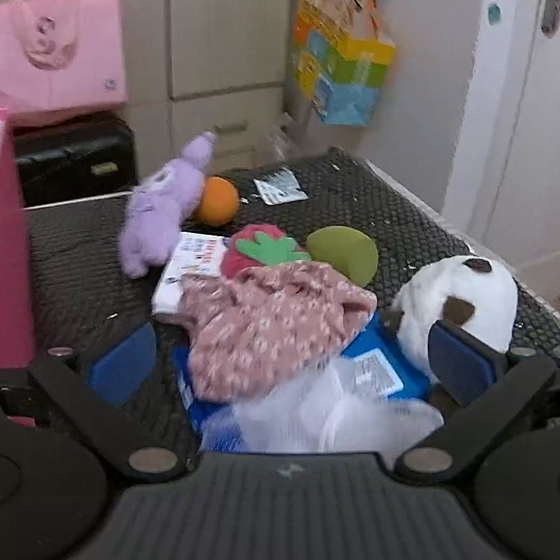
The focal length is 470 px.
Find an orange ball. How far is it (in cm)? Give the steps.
Pixel: (218, 199)
Opposite edges: (210, 225), (227, 180)
Apparent span = sqrt((227 - 210)**2 + (225 - 180)**2) = 48 px
Physical span ~ 4.0 cm
Depth = focal length * physical span / apparent span = 470 * 4.0 / 48 = 39.2 cm
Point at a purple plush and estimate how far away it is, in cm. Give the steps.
Pixel: (162, 211)
Opposite edges: (124, 274), (198, 136)
Apparent span = sqrt((198 - 124)**2 + (274 - 136)**2) = 157 px
Physical span ~ 11.9 cm
Depth = focal length * physical span / apparent span = 470 * 11.9 / 157 = 35.6 cm
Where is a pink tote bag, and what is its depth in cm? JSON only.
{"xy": [52, 52], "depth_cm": 83.0}
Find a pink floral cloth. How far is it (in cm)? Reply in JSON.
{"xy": [269, 323], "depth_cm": 22.5}
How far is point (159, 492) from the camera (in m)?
0.051
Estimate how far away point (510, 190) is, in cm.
92.1
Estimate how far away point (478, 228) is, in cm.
94.3
